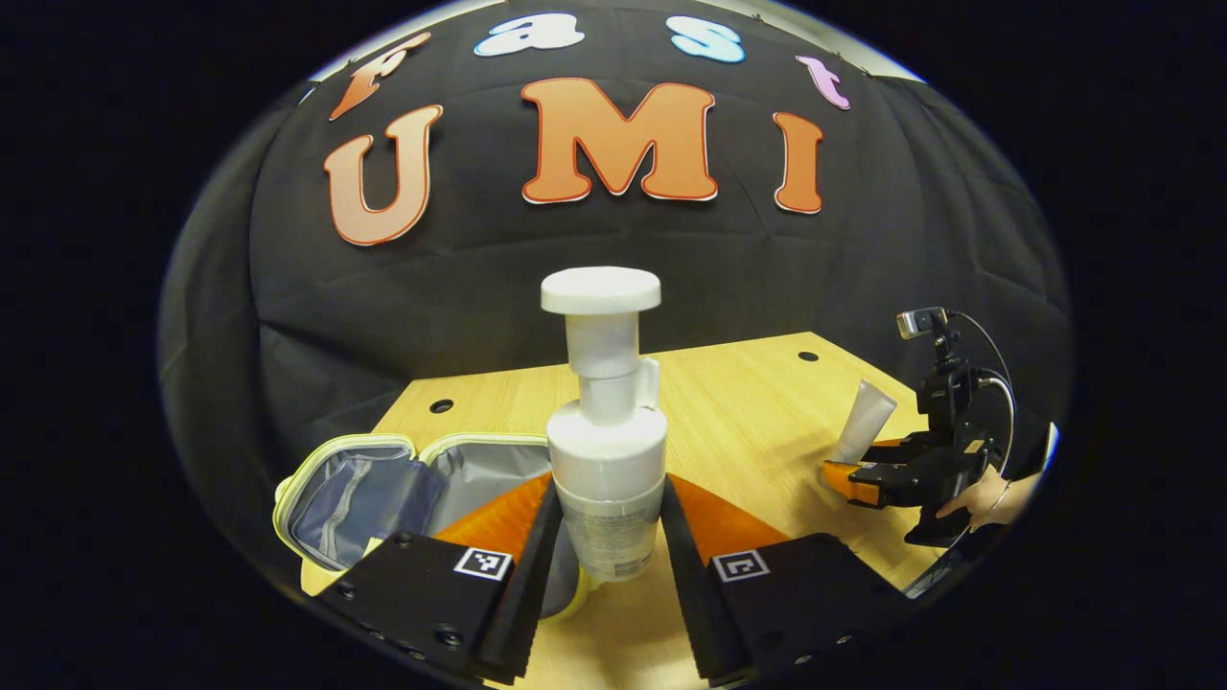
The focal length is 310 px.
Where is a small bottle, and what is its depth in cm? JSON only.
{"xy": [607, 429], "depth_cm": 10.0}
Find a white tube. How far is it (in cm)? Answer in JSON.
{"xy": [870, 408], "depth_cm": 25.0}
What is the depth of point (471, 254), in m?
0.523
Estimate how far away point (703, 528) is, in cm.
9.1
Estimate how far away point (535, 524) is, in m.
0.094
